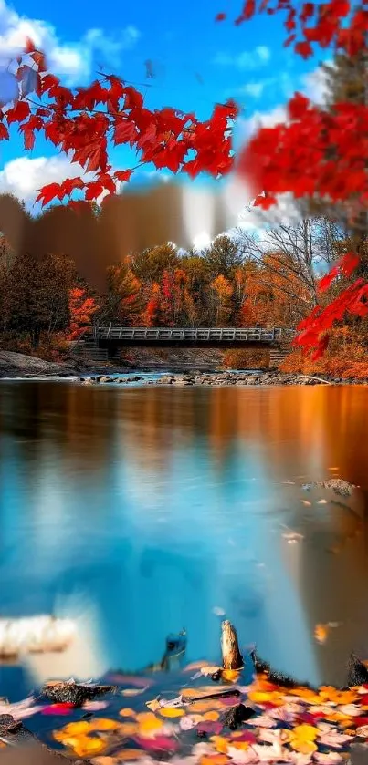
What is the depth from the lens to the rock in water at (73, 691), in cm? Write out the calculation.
Edges: (45, 684), (112, 692)
Actual size across the view ~ 28.0 cm
Size in pixels = sqrt((112 - 45)**2 + (692 - 684)**2) = 67 px
Focal length ~ 610 px
Distance = focal length * actual size / size in pixels = 610 * 28.0 / 67 = 254.9 cm
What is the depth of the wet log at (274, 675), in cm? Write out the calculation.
Edges: (251, 651), (309, 688)
Actual size across the view ~ 31.0 cm
Size in pixels = sqrt((309 - 251)**2 + (688 - 651)**2) = 69 px
Distance = focal length * actual size / size in pixels = 610 * 31.0 / 69 = 274.1 cm
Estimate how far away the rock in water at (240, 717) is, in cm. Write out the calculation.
Edges: (223, 726), (249, 706)
Actual size across the view ~ 12.4 cm
Size in pixels = sqrt((249 - 223)**2 + (726 - 706)**2) = 33 px
Distance = focal length * actual size / size in pixels = 610 * 12.4 / 33 = 229.2 cm
